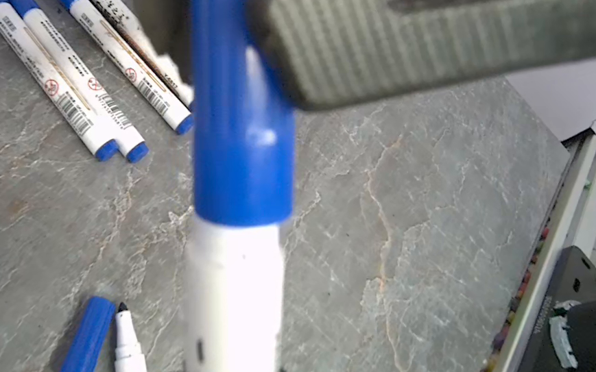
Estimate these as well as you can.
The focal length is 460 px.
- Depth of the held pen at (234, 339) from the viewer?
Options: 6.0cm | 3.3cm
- 6.0cm
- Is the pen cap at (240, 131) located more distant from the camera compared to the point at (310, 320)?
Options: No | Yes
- No
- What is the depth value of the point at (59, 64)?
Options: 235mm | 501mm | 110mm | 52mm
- 235mm
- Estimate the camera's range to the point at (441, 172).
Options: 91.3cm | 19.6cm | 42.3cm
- 42.3cm
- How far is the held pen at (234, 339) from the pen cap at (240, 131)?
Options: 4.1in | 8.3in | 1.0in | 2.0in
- 1.0in
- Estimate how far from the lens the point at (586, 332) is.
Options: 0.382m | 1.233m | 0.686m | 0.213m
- 0.382m
